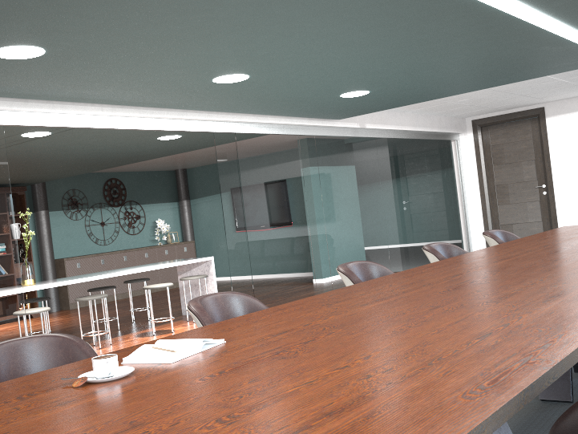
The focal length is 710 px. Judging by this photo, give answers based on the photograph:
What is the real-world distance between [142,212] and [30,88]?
890cm

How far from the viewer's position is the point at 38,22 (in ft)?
10.0

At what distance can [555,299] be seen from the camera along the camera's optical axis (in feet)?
7.54

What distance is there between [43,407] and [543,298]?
1584mm

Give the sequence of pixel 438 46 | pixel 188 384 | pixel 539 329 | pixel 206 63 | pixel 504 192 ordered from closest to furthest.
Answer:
1. pixel 188 384
2. pixel 539 329
3. pixel 206 63
4. pixel 438 46
5. pixel 504 192

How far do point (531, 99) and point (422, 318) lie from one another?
7.63 m

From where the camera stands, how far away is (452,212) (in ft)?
32.8

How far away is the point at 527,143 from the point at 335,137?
141 inches

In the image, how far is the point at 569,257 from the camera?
3.53 metres

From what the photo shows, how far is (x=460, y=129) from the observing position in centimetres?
1027

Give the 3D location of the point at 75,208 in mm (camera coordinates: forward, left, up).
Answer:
(11958, 3612, 135)

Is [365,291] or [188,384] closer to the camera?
[188,384]

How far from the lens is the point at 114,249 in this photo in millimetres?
12524

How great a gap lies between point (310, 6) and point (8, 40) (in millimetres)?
1414

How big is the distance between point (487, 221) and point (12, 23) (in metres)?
8.42

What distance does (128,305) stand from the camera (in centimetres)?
1087

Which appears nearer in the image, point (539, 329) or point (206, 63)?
point (539, 329)

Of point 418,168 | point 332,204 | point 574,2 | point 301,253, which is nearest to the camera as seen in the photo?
point 574,2

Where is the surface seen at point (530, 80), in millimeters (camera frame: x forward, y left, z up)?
(7559, -2539, 1435)

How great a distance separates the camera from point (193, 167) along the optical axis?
44.9ft

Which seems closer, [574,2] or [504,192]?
[574,2]

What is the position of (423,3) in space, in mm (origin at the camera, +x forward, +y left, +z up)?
(3520, -662, 1049)

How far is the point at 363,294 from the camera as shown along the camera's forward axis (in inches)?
119
